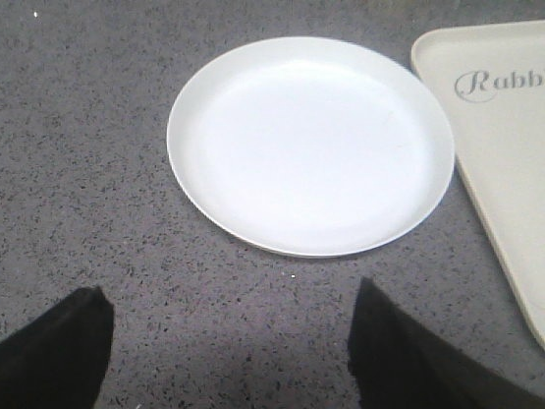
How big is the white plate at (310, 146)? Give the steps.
Actual size ≈ 18.2 cm
Edge pixels: (168, 146), (453, 146)
Size in the image = 453 - 168 = 285 px
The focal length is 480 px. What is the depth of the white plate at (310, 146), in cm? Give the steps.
Depth = focal length * actual size / size in the image = 480 * 18.2 / 285 = 30.7 cm
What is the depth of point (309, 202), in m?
0.311
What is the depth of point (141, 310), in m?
0.274
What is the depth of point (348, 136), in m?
0.339
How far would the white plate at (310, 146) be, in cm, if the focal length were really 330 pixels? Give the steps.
Depth = focal length * actual size / size in the image = 330 * 18.2 / 285 = 21.1 cm
